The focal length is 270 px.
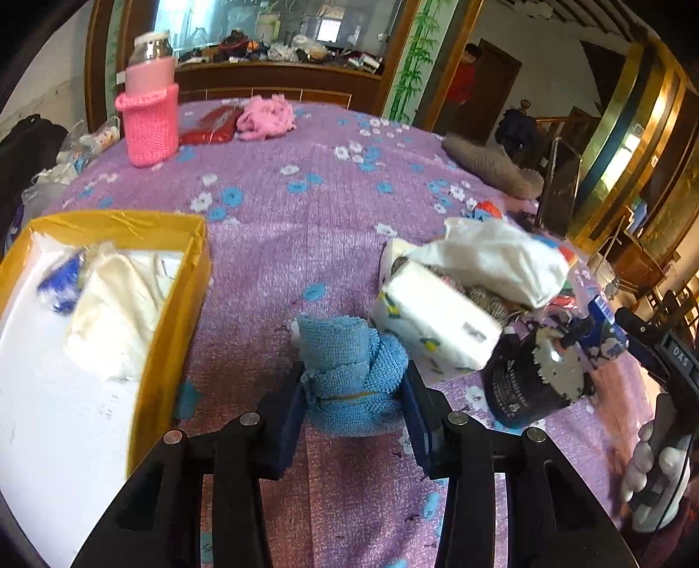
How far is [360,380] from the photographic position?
94 millimetres

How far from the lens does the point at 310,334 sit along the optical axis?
9.9 cm

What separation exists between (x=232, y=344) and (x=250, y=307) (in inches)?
1.08

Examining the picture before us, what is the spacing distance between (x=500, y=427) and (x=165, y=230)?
26.4 centimetres

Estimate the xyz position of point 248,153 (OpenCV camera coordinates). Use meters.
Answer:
(-0.132, -0.184, 0.285)

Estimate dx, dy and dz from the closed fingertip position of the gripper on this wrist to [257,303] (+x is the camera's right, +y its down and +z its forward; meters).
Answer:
(-0.060, -0.033, 0.033)

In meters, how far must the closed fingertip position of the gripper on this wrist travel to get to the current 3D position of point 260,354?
0.054

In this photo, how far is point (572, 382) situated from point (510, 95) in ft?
17.269

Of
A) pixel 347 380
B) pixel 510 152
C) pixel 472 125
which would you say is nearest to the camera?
pixel 347 380

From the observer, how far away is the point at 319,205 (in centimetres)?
24.2

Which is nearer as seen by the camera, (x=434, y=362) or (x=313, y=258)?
(x=434, y=362)

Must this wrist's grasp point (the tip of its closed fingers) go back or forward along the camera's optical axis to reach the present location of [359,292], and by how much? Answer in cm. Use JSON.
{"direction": "forward", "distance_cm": 5.5}

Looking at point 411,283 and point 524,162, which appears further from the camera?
point 524,162

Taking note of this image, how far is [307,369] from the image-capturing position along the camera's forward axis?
0.332ft

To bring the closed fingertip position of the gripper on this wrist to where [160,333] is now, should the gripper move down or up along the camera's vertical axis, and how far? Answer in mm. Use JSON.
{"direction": "up", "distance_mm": 20}

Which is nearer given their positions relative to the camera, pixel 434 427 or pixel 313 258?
pixel 434 427

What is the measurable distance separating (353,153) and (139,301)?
332 millimetres

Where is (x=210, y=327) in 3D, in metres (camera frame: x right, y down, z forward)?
(-0.086, 0.017, 0.145)

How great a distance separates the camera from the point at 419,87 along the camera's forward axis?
0.929 meters

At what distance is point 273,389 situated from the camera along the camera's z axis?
0.133 meters

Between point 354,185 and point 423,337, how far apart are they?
0.234 metres

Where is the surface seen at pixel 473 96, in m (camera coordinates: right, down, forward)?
(1.948, -3.282, 3.111)

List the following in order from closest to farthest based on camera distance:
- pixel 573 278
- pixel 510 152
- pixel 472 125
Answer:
pixel 573 278
pixel 510 152
pixel 472 125

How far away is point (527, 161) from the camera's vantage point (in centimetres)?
242.6

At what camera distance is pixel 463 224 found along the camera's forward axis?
0.559 ft

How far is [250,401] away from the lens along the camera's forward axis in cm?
12.6

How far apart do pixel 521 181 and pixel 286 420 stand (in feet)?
1.861
